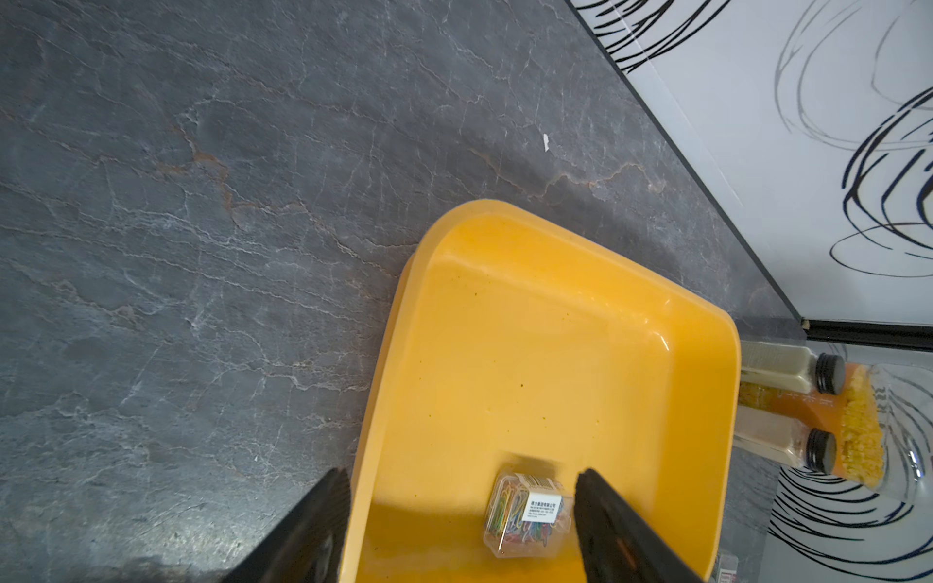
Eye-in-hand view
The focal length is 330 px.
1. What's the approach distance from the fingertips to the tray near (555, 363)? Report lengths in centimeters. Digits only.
17.2
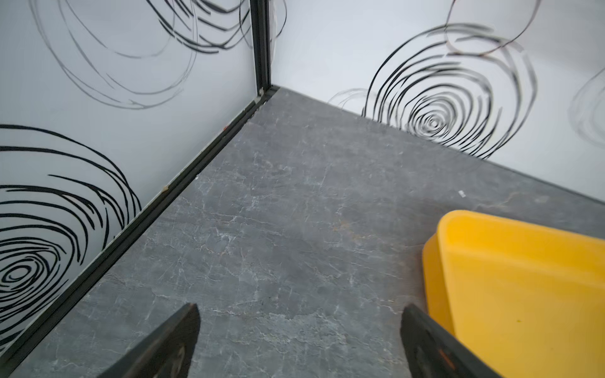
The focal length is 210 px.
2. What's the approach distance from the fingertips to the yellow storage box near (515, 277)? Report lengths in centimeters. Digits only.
16.2
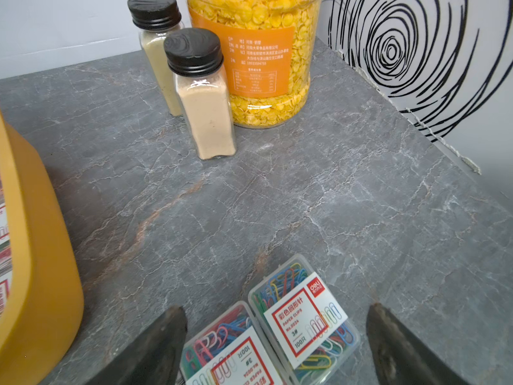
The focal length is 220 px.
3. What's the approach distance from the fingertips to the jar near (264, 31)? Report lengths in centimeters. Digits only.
15.3
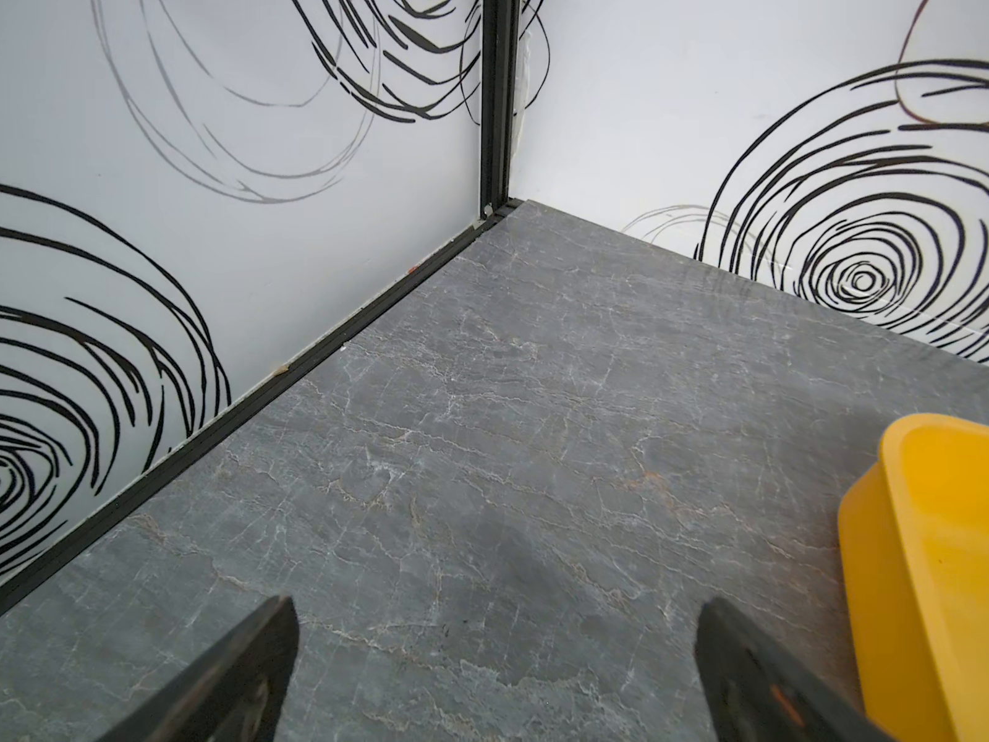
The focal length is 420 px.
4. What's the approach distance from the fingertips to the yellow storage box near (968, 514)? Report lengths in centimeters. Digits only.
13.1
